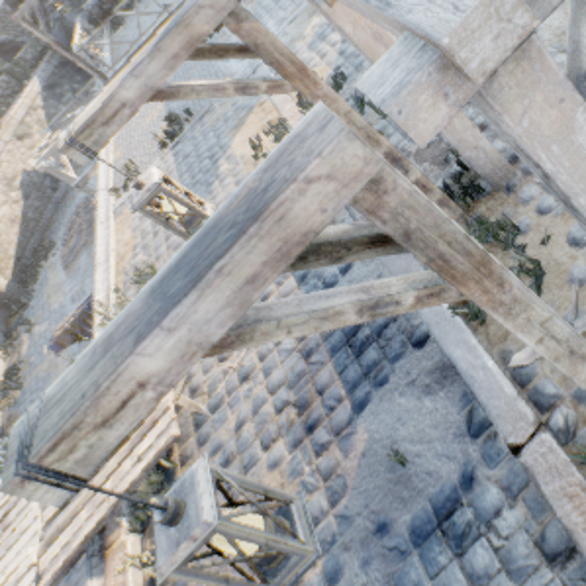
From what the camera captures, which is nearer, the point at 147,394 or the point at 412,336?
the point at 147,394

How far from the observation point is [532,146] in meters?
1.94

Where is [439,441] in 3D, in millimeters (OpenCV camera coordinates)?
(1120, 1081, 4799)

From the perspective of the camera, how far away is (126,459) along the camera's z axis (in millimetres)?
7547

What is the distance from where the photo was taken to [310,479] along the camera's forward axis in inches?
223

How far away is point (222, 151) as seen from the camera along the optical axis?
10.7m

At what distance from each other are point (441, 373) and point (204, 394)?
3.23 m

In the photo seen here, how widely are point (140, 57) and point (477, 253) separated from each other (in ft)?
9.68

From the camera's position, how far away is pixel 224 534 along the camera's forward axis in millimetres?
2424

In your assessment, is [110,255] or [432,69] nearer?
[432,69]

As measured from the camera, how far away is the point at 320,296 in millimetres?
2328

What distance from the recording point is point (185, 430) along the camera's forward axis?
7.45 m

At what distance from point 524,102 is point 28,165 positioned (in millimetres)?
31114

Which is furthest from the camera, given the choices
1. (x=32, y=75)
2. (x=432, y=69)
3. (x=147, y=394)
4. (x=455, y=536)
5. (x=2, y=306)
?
(x=32, y=75)

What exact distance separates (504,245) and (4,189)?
27642 millimetres

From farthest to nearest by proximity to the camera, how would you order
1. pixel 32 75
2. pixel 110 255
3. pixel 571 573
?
1. pixel 32 75
2. pixel 110 255
3. pixel 571 573

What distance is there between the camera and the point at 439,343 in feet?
16.8

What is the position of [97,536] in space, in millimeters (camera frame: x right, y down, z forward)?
(-1893, 2404, 7641)

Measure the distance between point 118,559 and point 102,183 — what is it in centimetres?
939

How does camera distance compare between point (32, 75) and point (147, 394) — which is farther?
point (32, 75)

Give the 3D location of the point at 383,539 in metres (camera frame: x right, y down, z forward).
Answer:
(0.69, 1.72, 4.83)

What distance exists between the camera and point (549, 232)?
4.81m

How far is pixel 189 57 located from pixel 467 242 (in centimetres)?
283
